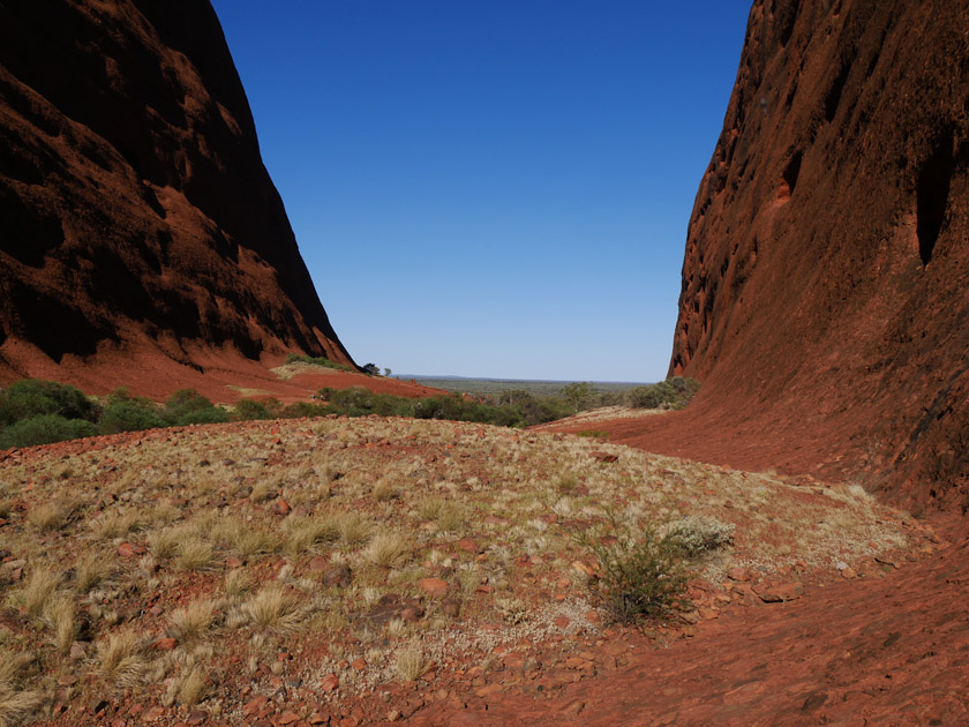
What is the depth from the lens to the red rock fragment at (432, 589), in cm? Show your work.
Edges: (418, 585), (449, 587)
Physical span across the line of sight ~ 32.4 cm
Span in the image = sqrt((449 - 418)**2 + (587 - 585)**2) = 31 px
Focal length ~ 500 px
Depth = focal length * physical span / span in the image = 500 * 32.4 / 31 = 522.6 cm
